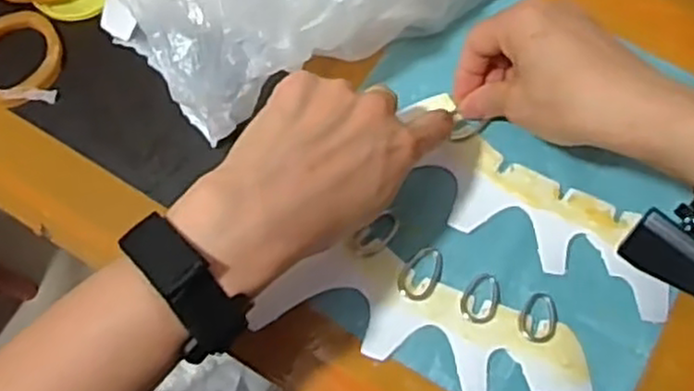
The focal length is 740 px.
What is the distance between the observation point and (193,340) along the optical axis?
1.002 ft

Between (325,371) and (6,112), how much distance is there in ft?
0.847

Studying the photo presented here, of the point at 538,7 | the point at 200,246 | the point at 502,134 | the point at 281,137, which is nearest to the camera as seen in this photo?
the point at 200,246

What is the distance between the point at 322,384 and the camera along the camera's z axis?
40.8 cm

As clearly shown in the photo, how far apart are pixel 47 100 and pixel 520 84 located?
292mm

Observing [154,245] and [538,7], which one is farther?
[538,7]

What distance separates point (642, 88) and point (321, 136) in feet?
0.504

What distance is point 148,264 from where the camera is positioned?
296 millimetres

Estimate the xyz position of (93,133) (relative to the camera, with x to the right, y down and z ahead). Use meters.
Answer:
(-0.158, -0.038, 0.461)

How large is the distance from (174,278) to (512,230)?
0.215 metres

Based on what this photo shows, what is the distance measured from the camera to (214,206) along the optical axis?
0.310 m

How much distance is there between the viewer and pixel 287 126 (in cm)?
33.5

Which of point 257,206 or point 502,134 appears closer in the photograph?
point 257,206

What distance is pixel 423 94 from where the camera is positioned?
1.521 feet

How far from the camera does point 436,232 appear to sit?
0.432 metres

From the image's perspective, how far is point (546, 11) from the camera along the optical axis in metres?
0.381

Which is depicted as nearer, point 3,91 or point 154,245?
point 154,245

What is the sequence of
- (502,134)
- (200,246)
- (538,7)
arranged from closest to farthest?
(200,246), (538,7), (502,134)

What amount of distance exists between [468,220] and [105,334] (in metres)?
0.222

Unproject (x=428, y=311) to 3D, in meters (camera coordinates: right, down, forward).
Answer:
(0.046, 0.066, 0.417)

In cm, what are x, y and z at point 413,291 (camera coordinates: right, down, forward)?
(3.8, 5.5, 42.0)

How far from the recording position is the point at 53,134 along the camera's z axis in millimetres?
463
